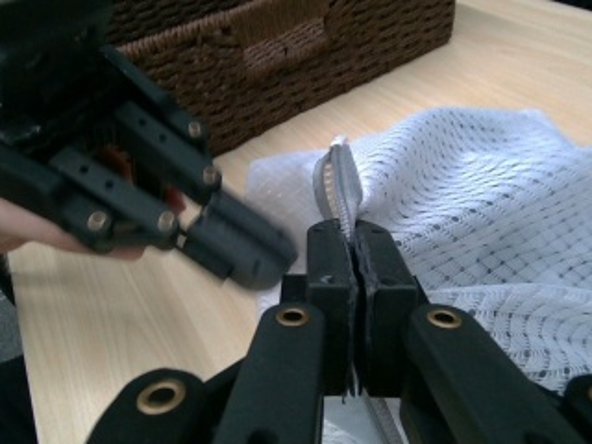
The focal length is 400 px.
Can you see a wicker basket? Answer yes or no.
yes

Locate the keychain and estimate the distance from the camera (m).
I don't see the keychain anywhere in the frame.

